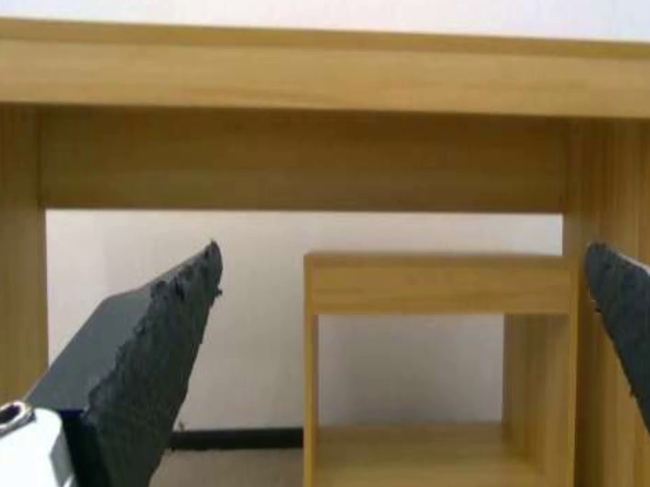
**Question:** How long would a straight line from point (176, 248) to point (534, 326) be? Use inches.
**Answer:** 41.0

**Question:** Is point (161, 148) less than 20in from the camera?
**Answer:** no

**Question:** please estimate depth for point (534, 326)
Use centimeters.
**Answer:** 106.8

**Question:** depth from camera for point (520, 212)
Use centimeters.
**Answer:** 109.0

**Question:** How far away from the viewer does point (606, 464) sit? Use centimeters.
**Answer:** 89.6

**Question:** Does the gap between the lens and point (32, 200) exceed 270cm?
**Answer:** no

